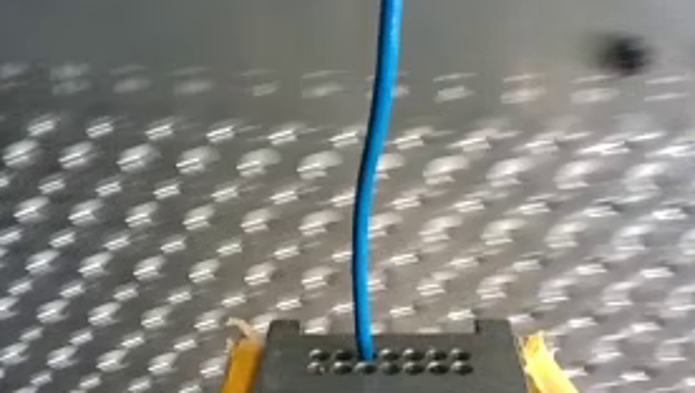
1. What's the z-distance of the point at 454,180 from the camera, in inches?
9.2 in.
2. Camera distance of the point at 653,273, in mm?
Depth: 235 mm.
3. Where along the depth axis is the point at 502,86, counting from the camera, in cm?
I'd say 22.1 cm.
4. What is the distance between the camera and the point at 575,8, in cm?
Roughly 20.9 cm.
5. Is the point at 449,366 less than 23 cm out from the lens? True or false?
true
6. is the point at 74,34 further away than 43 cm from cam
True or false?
false
